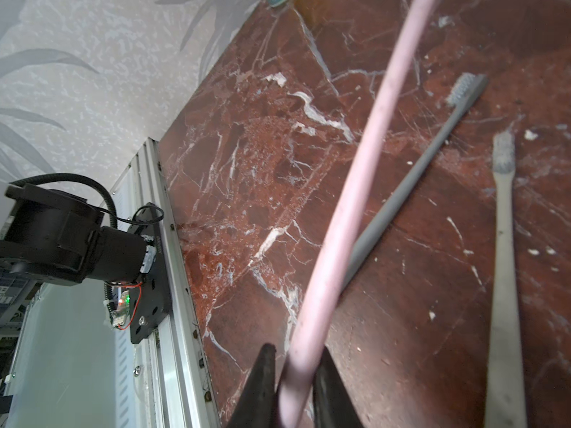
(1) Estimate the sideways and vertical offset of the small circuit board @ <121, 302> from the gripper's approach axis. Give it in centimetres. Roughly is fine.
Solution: 24 centimetres left, 16 centimetres down
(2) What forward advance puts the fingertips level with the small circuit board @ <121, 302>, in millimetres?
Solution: 186 millimetres
